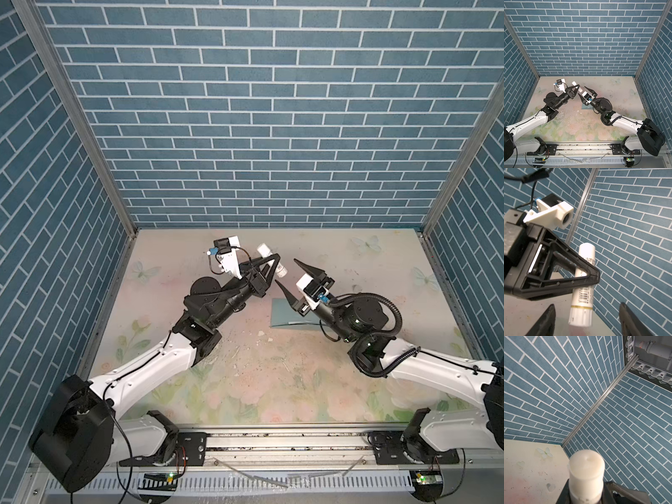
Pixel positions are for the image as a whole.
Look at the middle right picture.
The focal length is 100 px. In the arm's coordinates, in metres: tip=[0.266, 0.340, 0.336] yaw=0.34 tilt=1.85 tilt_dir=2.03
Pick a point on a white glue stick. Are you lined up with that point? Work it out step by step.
White glue stick: at (583, 293)
Where the gripper would land if lowered vertically: (577, 324)
Offset right in the image ≈ -0.003 m
Offset up in the image ≈ 0.017 m
Image right, in the arm's axes = (cos(yaw), sin(yaw)) = (cos(0.34), sin(0.34)) = (0.943, 0.333)
Image up, in the arm's axes = (-sin(yaw), cos(yaw)) = (-0.333, 0.943)
Move = offset right · image right + offset up · image up = -0.003 · (0.943, 0.333) + 0.017 · (-0.333, 0.943) = (-0.008, 0.015) m
Goal = tip + move = (0.266, 0.340) + (-0.008, 0.015) = (0.258, 0.355) m
Distance to move = √((-0.008)² + 0.015²) = 0.017 m
Lined up (within 0.02 m)? 0.017 < 0.02, so yes
